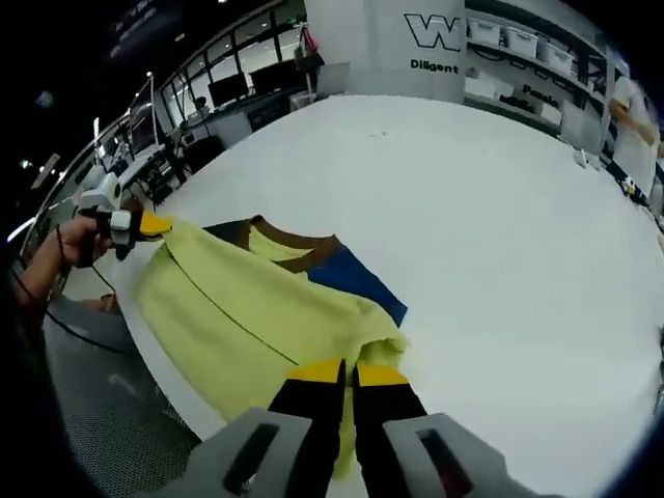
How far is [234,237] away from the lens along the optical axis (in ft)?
0.873

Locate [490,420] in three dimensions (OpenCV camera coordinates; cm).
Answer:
(11.1, 12.3, 10.5)

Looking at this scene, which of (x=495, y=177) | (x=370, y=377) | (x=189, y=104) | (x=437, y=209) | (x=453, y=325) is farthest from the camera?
(x=189, y=104)

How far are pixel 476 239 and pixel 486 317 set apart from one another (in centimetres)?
9.7

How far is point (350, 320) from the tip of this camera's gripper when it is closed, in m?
0.042

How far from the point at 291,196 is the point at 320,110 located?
23.82 inches

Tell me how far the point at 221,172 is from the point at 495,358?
0.592 m

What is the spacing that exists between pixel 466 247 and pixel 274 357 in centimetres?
21.6

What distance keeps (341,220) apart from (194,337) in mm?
213

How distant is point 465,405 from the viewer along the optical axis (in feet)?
0.392

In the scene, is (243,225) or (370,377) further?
(243,225)

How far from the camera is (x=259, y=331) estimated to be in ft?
0.572

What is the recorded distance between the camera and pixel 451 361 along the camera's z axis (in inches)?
5.68

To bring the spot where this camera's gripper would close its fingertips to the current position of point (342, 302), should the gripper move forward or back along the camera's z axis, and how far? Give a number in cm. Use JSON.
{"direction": "forward", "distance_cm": 4.8}

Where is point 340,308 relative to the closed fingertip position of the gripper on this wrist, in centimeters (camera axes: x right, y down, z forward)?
(-1.5, -1.6, 4.6)

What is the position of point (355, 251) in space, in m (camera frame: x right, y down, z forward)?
(0.010, -0.008, 0.226)

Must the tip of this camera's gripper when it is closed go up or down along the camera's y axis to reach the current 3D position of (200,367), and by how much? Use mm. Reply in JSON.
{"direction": "down", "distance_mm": 45}

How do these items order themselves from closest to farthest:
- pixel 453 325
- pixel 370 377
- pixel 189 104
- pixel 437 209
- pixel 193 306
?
1. pixel 370 377
2. pixel 453 325
3. pixel 193 306
4. pixel 437 209
5. pixel 189 104

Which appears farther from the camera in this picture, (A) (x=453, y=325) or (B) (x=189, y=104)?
(B) (x=189, y=104)

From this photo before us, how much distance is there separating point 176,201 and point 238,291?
1.287 feet

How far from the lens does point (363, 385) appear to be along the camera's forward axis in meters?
0.081

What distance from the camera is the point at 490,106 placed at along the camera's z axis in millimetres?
1347

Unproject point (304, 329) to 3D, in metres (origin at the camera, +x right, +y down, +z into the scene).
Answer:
(-0.034, 0.058, 0.172)

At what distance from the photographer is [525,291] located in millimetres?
166

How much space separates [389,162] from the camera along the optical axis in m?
0.341

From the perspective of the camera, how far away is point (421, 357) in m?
0.151

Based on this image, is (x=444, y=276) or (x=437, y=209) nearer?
(x=444, y=276)
